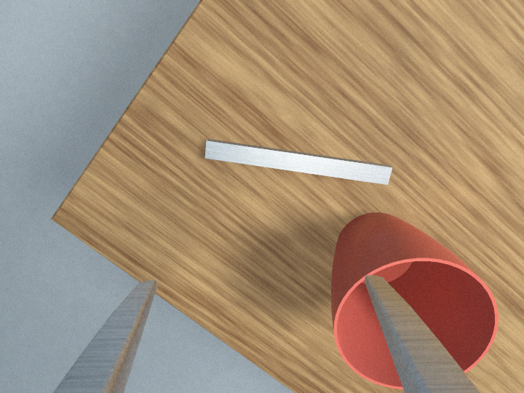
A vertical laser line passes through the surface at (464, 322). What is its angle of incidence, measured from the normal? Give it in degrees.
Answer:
86 deg.
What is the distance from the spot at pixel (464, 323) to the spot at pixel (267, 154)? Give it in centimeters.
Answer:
17.2 cm.
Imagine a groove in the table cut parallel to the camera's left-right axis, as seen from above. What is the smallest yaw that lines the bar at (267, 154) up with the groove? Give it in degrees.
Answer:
8 deg.
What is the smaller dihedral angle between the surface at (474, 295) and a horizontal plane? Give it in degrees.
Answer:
86 deg.
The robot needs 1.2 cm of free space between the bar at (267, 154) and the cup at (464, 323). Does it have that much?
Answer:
Yes.
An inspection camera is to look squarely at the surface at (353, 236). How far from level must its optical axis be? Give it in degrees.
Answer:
9 deg.
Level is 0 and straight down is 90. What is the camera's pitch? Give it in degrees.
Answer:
70 deg.
